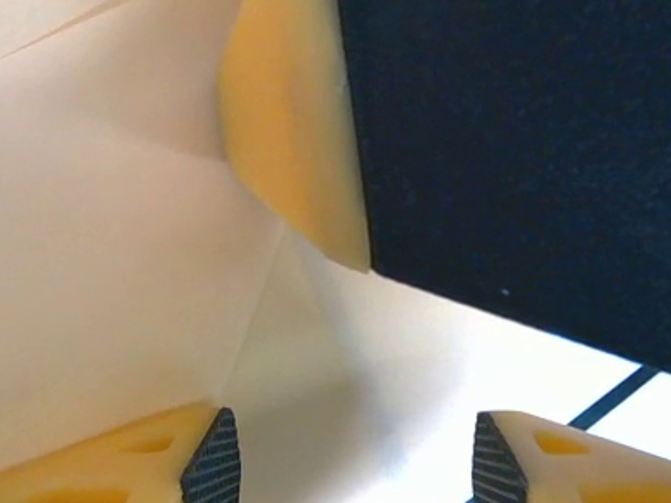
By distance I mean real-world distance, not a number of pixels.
Input: Any idea how far point column 449, row 65 is from point column 151, row 385?
Output: 6.4 cm
Input: Is point column 151, row 385 nearer the camera than point column 271, row 42, or is it the reverse?
Output: Point column 271, row 42
Input: i need the depth for point column 449, row 65
Output: 5.4 cm
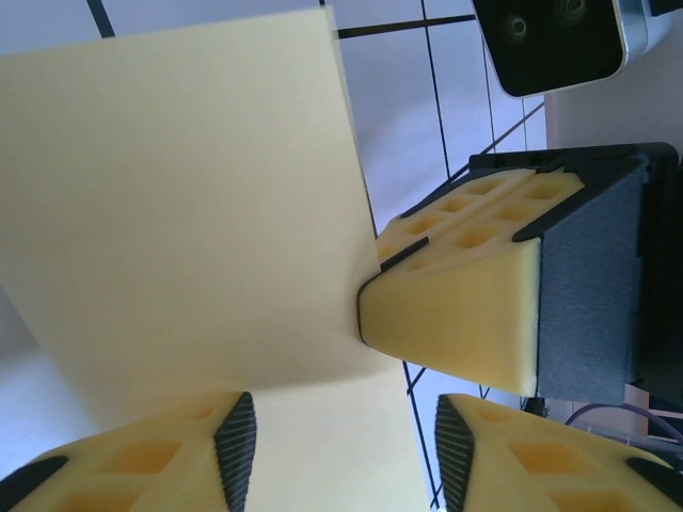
Input: Any idea how far point column 568, row 341 is from point column 425, row 360?
Output: 3.1 cm
Input: i need the depth for point column 568, row 341
Output: 9.1 cm
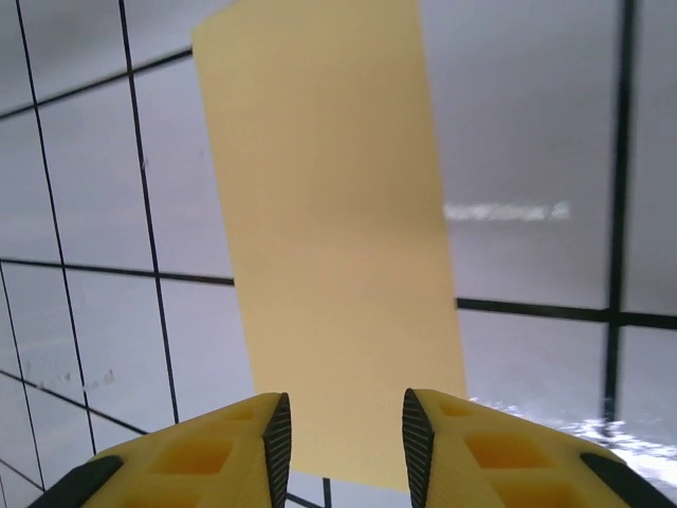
Input: Any idea how far point column 479, row 36 is from point column 336, row 173?
Output: 6.1 cm
Input: i need the depth for point column 673, row 194
Output: 10.1 cm
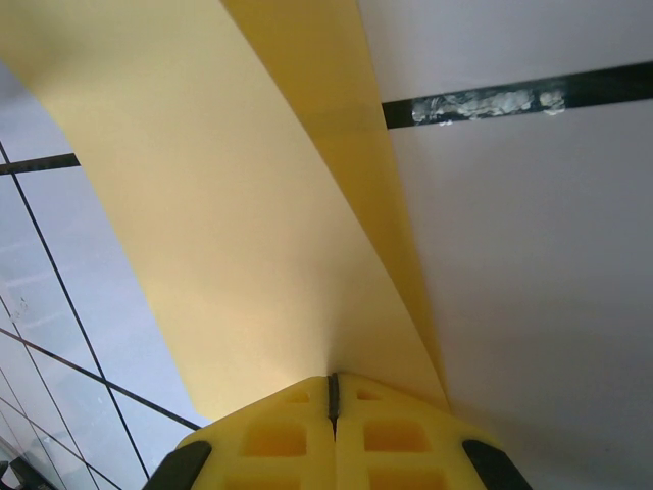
Input: Any idea how far point column 270, row 423 is from point column 118, row 362?
Output: 12.6 cm
Input: i need the depth for point column 319, row 67
Output: 6.5 cm
